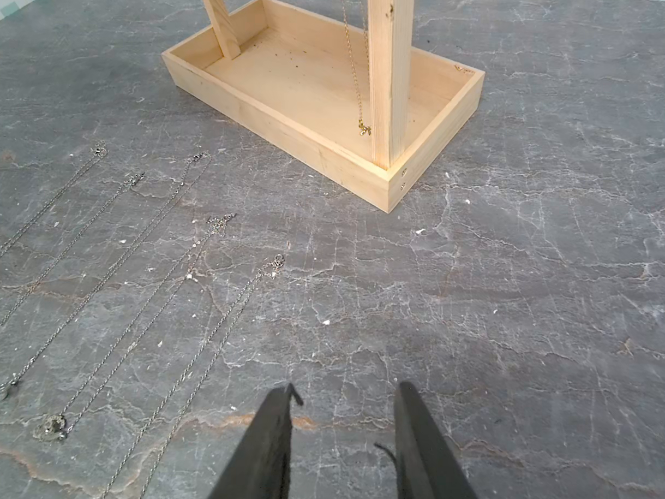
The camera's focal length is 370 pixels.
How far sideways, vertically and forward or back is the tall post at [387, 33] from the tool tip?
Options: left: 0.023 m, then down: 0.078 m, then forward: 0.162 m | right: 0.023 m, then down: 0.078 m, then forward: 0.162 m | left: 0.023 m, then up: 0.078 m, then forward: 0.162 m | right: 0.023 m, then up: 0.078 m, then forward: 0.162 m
right: 0.023 m, then up: 0.078 m, then forward: 0.162 m
